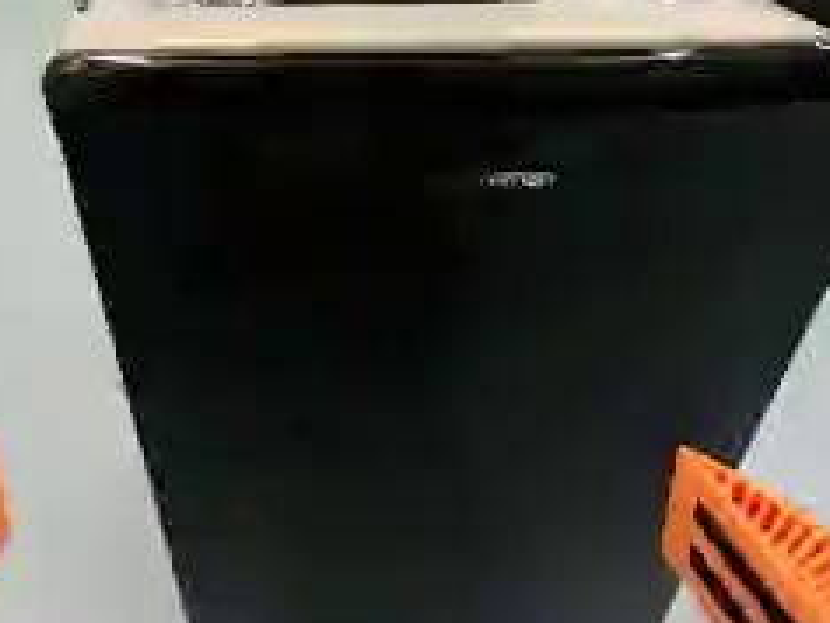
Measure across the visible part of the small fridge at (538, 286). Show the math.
True span ≈ 44.6 cm
Endpoints: (104, 296), (829, 280)
Span in pixels = sqrt((829 - 104)^2 + (296 - 280)^2) = 725 px
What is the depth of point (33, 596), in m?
1.03
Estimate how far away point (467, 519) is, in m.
0.67
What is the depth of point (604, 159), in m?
0.45
